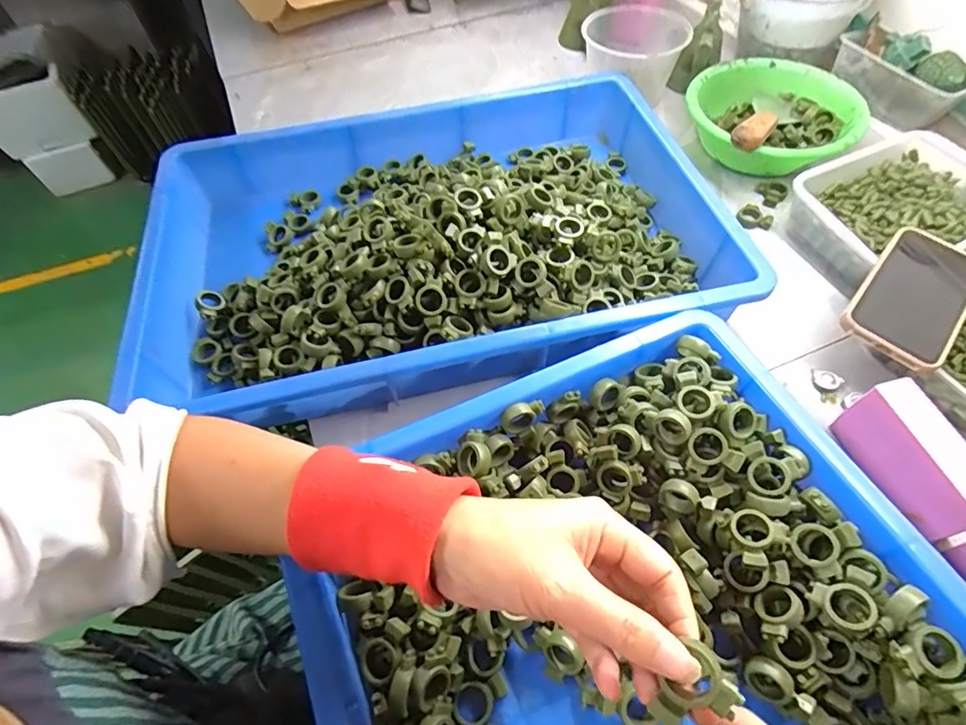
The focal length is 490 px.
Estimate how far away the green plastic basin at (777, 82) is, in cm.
61.4
